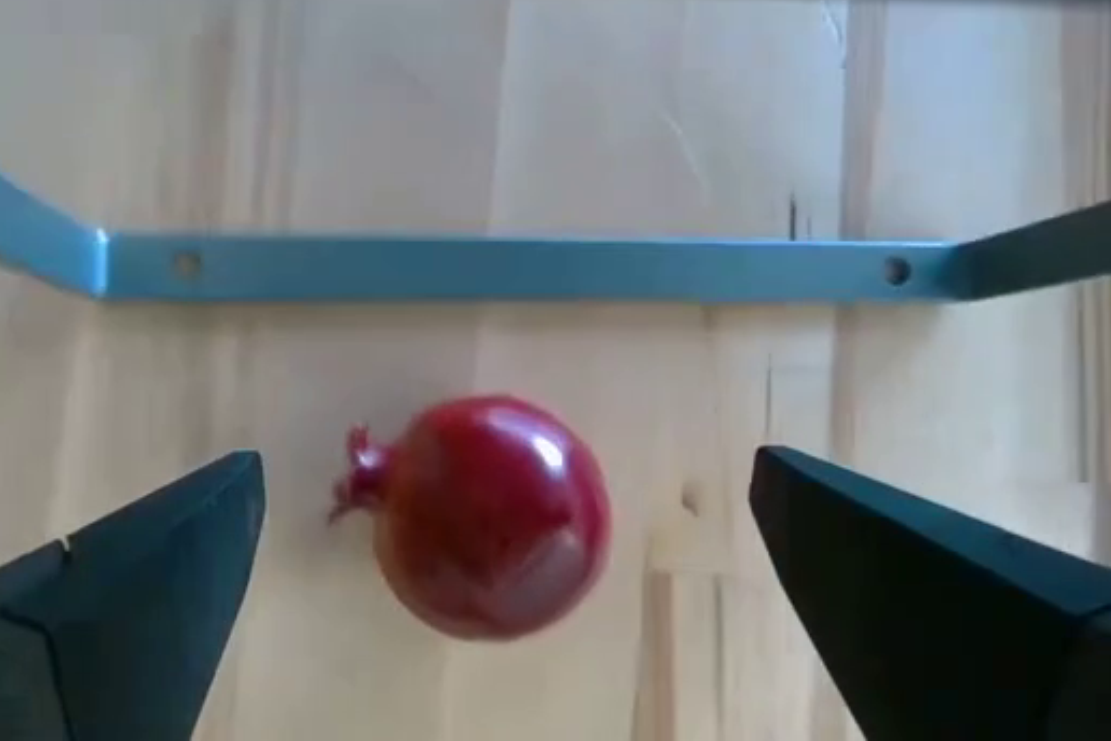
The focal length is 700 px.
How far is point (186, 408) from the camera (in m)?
0.15
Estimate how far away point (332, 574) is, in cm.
15.6
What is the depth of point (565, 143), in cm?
16.8
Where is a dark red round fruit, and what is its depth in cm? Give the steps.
Location: (485, 513)
Edge pixels: (439, 405), (511, 638)
Apparent size = √((511 − 439)² + (638 − 405)²) = 244 px
Real size ≈ 4.4 cm
Depth = focal length × real size ÷ apparent size = 700 × 4.4 ÷ 244 = 12.6 cm
